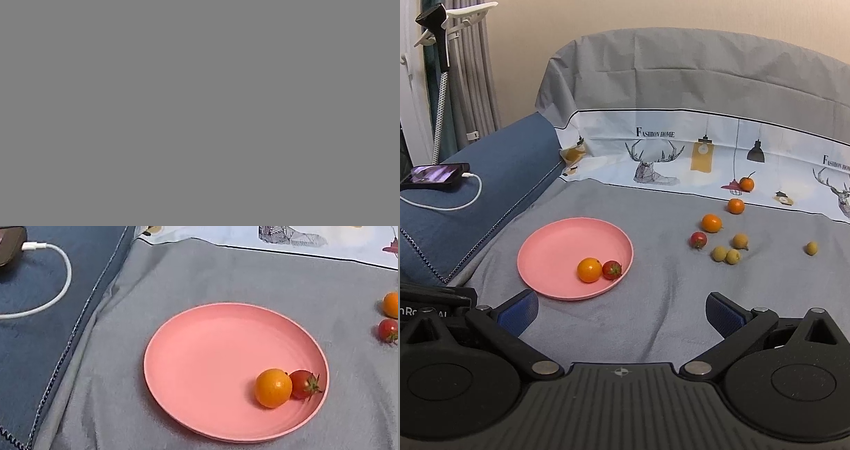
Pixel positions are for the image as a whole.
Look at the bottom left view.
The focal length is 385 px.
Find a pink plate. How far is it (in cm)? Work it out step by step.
Pixel: (209, 351)
Edges: (144, 366), (328, 378)
Span in the image = sqrt((328 - 144)**2 + (378 - 366)**2) = 184 px
Physical span ~ 19.7 cm
Distance = focal length * physical span / span in the image = 385 * 19.7 / 184 = 41.2 cm
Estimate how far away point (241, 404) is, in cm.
38.6
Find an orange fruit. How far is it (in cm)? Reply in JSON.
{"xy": [273, 387], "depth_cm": 36.4}
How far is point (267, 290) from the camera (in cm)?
51.7
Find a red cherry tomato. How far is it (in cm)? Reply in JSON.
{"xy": [304, 385], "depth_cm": 36.9}
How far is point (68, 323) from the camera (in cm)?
41.4
